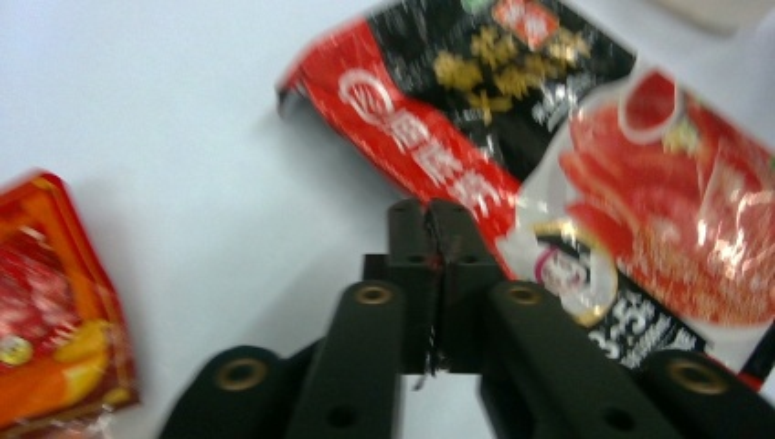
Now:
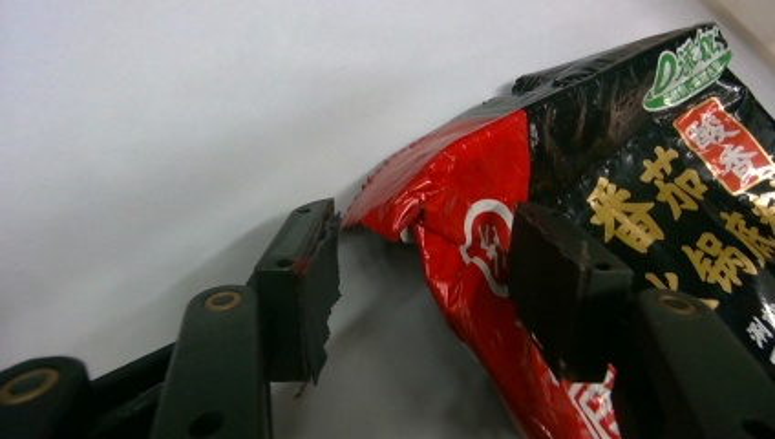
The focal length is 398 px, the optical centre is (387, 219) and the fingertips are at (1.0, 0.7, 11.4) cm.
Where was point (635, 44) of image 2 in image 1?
out of view
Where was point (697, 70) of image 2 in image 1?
out of view
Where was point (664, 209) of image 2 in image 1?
[486, 67]
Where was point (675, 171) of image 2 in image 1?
[496, 45]
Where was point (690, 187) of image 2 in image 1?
[506, 53]
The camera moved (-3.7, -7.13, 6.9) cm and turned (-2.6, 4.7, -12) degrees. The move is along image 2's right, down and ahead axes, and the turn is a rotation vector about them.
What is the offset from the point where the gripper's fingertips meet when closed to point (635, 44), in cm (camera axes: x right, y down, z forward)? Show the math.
Match in image 1: out of view, so can't triangulate
Depth ≈ 13.1 cm
Right of the camera = (x - centre x) × depth / focal length = (635 - 387) × 13.1 / 398 = 8.2 cm
Down from the camera = (y - centre y) × depth / focal length = (44 - 219) × 13.1 / 398 = -5.8 cm
Offset = (right, down, depth) - fingertips = (8.2, -5.8, 13.1) - (1.0, 0.7, 11.4) = (7.2, -6.5, 1.7) cm
Is that point where the fingertips would close? no
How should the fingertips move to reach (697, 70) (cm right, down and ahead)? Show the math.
Match in image 1: out of view, so can't triangulate
Depth ≈ 13.1 cm
Right of the camera = (x - centre x) × depth / focal length = (697 - 387) × 13.1 / 398 = 10.2 cm
Down from the camera = (y - centre y) × depth / focal length = (70 - 219) × 13.1 / 398 = -4.9 cm
Offset = (right, down, depth) - fingertips = (10.2, -4.9, 13.1) - (1.0, 0.7, 11.4) = (9.2, -5.6, 1.7) cm
Is that point where the fingertips would close? no
